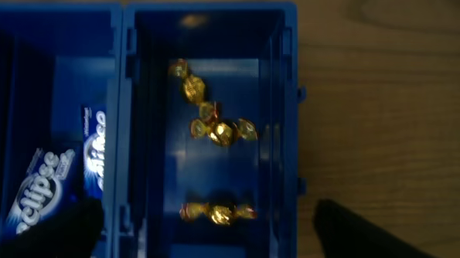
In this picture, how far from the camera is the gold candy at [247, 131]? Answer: 21.4 centimeters.
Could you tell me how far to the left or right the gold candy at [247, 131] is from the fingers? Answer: Right: 2.8 centimeters.
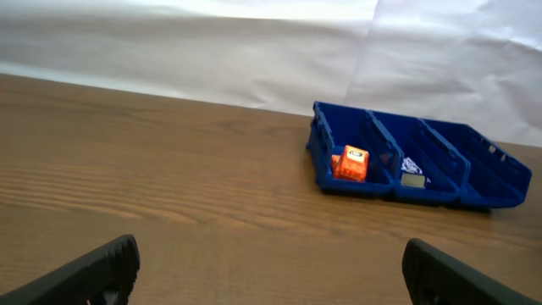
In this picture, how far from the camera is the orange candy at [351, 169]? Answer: 38.5 centimeters.
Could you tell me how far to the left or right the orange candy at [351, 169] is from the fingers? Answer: Right: 10.3 centimeters.
